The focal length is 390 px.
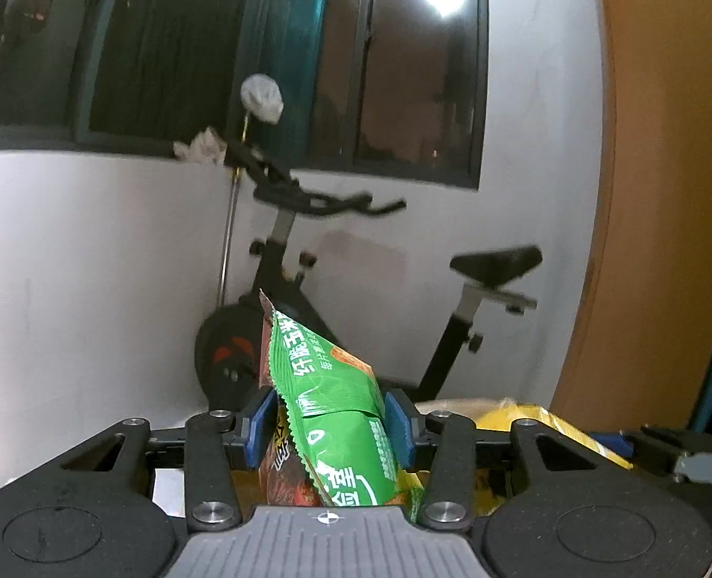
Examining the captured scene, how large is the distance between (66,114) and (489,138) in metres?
1.257

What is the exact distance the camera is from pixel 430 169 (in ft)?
4.140

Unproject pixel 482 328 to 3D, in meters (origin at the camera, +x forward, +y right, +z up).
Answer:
(1.176, 0.389, -0.119)

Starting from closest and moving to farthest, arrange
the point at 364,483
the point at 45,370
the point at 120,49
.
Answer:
1. the point at 364,483
2. the point at 45,370
3. the point at 120,49

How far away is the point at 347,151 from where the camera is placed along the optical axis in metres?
1.410

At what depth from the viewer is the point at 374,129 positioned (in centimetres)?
135.2

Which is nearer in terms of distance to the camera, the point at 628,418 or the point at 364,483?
the point at 364,483

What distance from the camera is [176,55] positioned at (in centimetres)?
112.4

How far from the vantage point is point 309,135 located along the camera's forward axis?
1.484m

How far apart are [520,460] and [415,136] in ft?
4.387

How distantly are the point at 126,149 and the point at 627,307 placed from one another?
4.394ft

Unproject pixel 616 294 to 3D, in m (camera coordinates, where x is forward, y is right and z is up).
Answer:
(0.563, 0.441, -0.007)

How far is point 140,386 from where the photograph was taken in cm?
110.2

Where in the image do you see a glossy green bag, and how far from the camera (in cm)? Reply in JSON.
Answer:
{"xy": [332, 410], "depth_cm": 12.0}

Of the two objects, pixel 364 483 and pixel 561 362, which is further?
pixel 561 362

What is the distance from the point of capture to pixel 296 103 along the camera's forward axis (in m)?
1.490

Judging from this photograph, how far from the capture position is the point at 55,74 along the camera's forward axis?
738 millimetres

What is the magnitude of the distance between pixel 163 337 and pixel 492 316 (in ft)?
3.438
